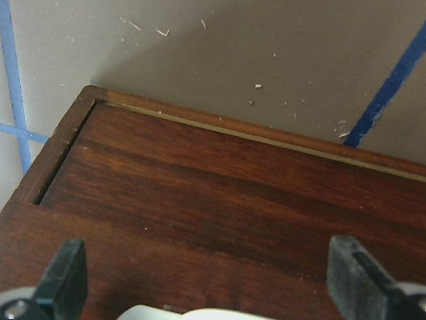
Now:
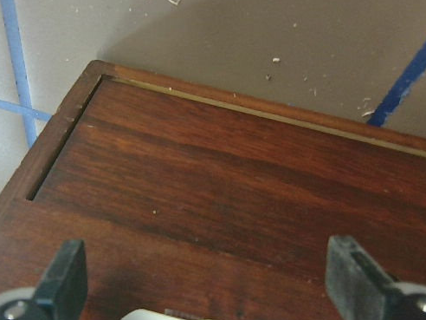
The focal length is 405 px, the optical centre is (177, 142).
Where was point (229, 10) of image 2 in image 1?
[215, 41]
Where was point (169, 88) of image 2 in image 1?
[159, 112]
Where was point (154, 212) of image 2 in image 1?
[146, 228]
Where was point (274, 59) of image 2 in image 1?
[257, 85]
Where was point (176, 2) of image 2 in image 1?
[165, 33]
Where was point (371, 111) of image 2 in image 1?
[347, 133]
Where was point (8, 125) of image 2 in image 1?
[2, 146]
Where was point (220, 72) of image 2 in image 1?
[206, 97]
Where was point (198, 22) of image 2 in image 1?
[186, 51]
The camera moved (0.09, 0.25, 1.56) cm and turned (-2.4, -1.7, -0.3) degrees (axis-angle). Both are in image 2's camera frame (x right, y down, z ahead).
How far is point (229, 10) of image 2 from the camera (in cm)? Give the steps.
Same point in image 1: (215, 41)
Lens distortion: small
With the camera's turn undone = (215, 41) rotated by (2.4, 1.7, 0.3) degrees = (228, 23)
Shift in y = 23 - 10 = 13 px
Pixels from centre = 23 - 142 = -119 px
Depth = (focal length * move down - pixels from centre * move ahead) / shift = (405 * 0.25 - (-119) * 1.56) / 13 = (101.25 - (-185.64)) / 13 = 286.89 / 13 = 22.1 cm
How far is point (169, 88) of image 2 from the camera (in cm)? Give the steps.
Same point in image 1: (159, 112)
Lens distortion: small
With the camera's turn undone = (159, 112) rotated by (2.4, 1.7, 0.3) degrees = (171, 95)
Shift in y = 95 - 88 = 7 px, too small to triangulate
Estimated depth ~ 25.0 cm
